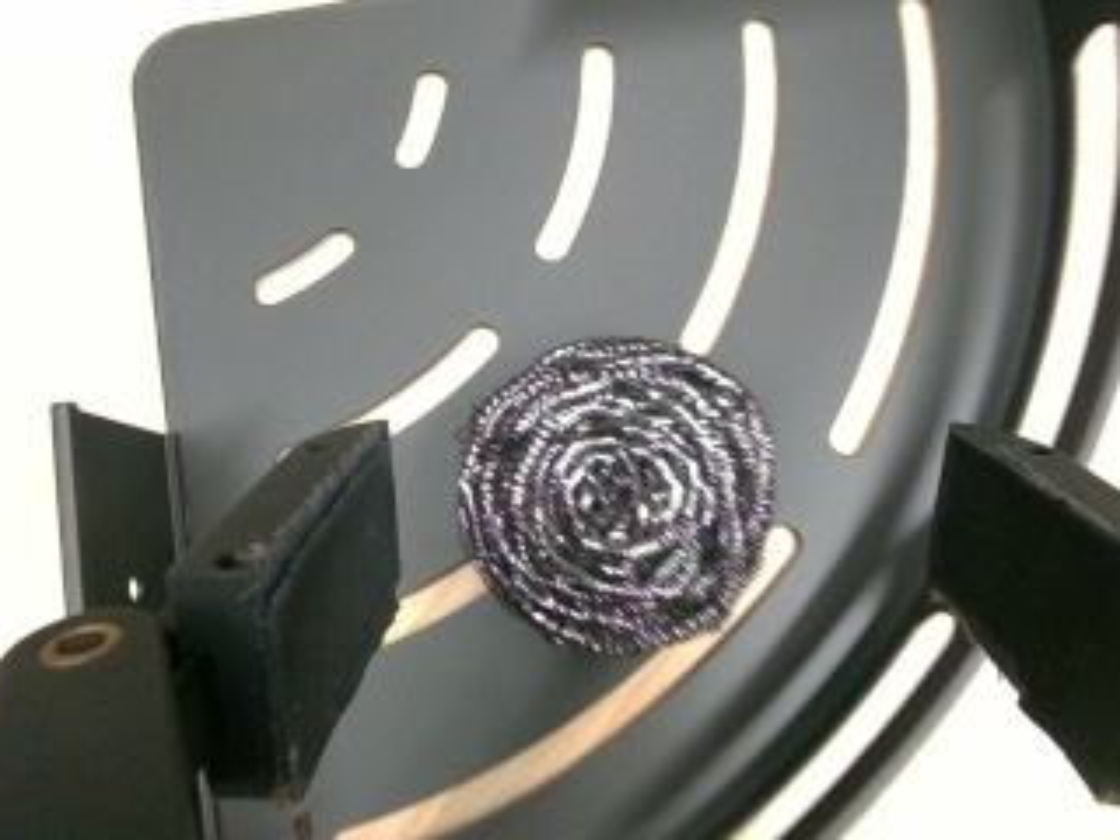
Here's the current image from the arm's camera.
Which of the dark slotted corner tray and the round steel-wool scourer is the camera farther from?
Answer:
That would be the dark slotted corner tray.
how wide the round steel-wool scourer is in cm?
Answer:
5.5 cm, roughly.
